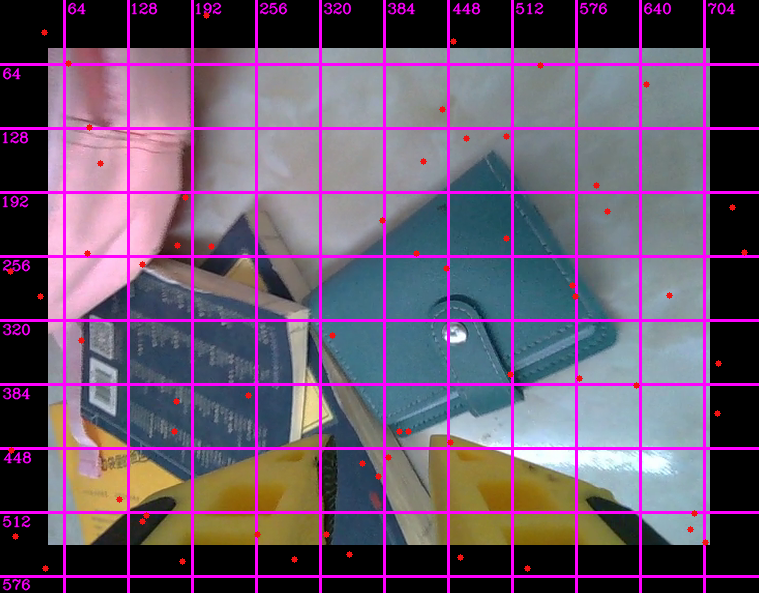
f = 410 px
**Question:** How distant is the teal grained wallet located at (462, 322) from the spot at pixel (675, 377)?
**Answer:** 7.5 cm or so.

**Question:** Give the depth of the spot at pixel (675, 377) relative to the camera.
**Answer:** I'd say 13.9 cm.

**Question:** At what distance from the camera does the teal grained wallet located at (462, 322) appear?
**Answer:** Depth: 15.1 cm.

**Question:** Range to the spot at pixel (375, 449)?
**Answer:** I'd estimate 18.1 cm.

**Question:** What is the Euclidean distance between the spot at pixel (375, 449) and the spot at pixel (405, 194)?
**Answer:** I get 11.2 cm.

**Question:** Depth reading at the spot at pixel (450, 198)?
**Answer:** About 14.6 cm.

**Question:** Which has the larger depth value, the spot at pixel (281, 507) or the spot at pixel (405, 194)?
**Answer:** The farther one is the spot at pixel (405, 194).

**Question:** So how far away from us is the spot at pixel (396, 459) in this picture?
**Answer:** Maybe 18.7 cm.

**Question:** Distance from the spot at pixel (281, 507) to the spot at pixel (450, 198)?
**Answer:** Around 11.6 cm.

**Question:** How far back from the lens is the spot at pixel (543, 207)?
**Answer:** I'd estimate 14.8 cm.

